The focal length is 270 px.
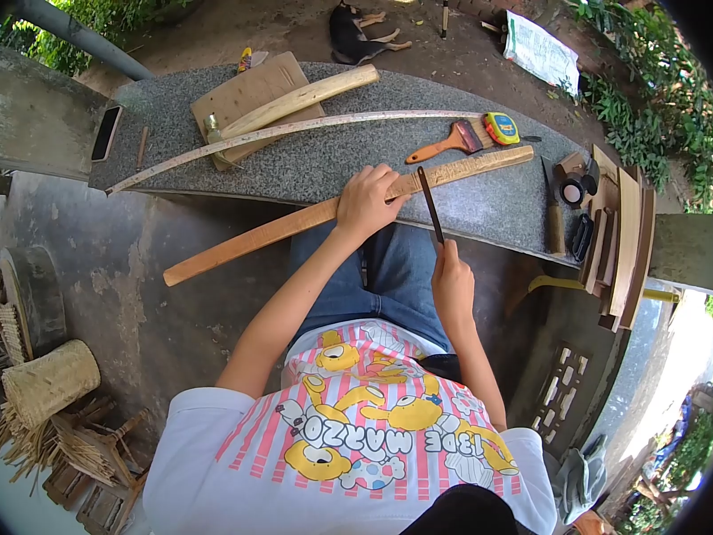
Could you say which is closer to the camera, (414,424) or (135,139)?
(414,424)

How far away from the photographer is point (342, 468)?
176 mm

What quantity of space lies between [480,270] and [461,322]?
2.703 feet

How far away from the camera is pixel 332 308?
0.505 metres

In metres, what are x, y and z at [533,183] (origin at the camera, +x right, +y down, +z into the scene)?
(0.371, -0.174, 0.461)

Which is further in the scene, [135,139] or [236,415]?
[135,139]

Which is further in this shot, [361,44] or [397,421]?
[361,44]

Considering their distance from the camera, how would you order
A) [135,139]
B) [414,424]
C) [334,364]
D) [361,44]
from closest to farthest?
[414,424], [334,364], [135,139], [361,44]

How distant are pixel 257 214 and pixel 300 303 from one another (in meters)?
0.730

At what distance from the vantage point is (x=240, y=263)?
1013 mm

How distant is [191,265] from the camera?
427 millimetres

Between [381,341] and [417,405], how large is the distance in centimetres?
19.1

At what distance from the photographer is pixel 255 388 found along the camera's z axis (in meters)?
0.333

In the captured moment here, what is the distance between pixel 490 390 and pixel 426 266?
266mm

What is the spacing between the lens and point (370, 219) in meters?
0.401

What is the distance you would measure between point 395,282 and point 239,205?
0.749m

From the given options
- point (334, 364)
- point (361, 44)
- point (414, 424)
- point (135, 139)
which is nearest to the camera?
point (414, 424)

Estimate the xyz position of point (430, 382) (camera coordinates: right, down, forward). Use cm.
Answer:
(8.4, 12.8, 27.8)

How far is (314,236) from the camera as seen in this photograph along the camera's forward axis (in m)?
0.537

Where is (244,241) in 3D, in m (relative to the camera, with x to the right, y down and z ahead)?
(-0.185, -0.043, 0.426)

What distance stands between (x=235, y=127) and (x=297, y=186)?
0.506ft

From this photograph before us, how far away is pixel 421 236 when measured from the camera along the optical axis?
0.534 m

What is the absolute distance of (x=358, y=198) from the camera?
15.64 inches
